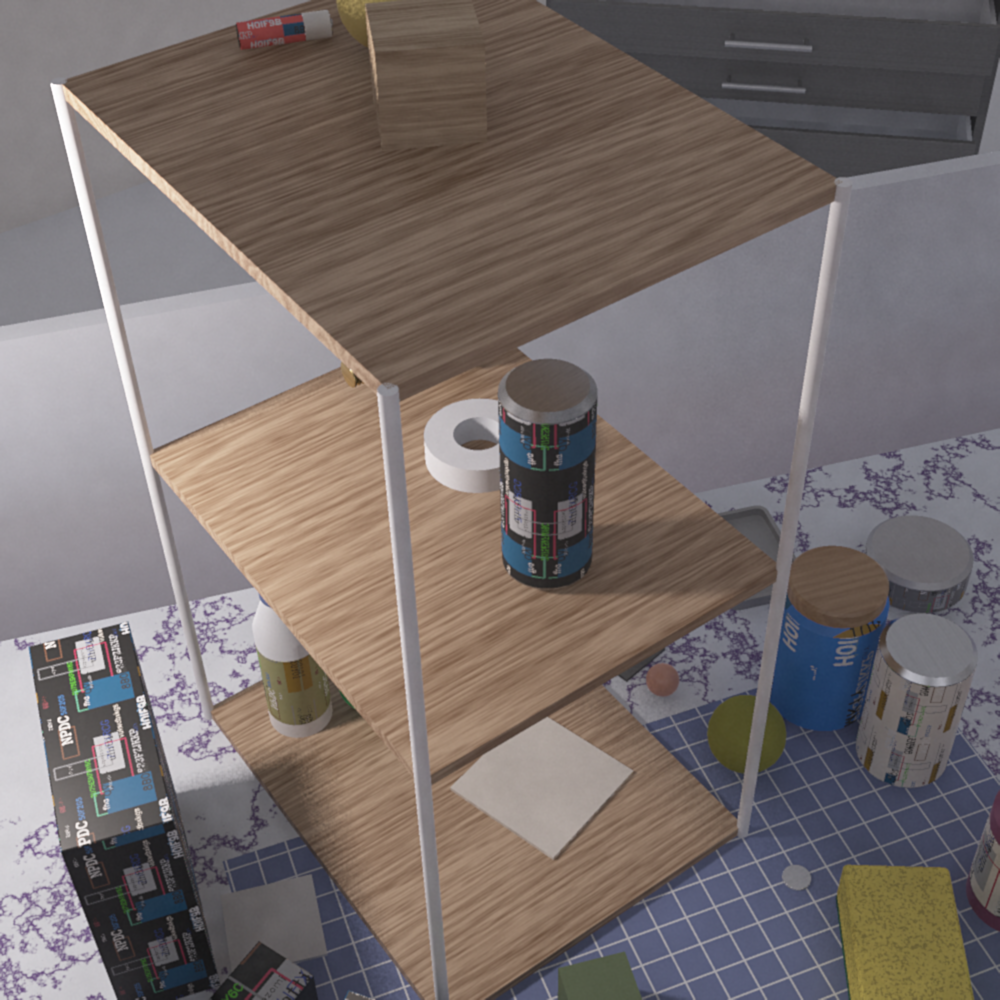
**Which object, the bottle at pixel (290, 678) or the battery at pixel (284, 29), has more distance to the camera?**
the bottle

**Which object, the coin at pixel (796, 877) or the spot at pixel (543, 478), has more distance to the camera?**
the coin at pixel (796, 877)

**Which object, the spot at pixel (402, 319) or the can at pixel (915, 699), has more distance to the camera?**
the can at pixel (915, 699)

